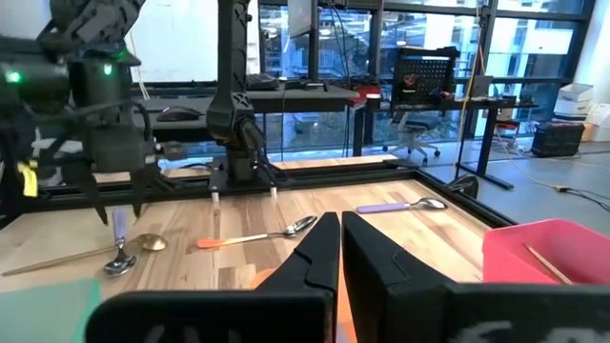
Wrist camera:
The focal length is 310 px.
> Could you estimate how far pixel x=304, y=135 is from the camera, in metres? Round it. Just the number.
3.5
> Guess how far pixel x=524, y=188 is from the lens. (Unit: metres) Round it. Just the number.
2.9
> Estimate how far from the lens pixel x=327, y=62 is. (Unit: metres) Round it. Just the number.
3.4
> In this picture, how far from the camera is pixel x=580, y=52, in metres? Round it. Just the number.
4.4
